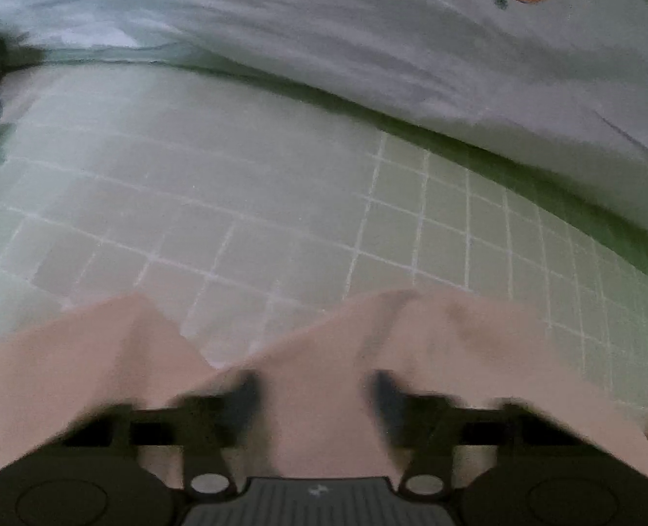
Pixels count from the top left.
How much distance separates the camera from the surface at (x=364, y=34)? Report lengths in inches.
9.0
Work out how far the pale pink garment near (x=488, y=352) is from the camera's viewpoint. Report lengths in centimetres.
17.0
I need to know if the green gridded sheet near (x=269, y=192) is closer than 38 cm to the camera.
yes
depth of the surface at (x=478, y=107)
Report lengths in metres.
0.236
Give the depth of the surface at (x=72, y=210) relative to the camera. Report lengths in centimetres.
17.9
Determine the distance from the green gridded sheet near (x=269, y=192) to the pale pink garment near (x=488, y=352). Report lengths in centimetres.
15.2
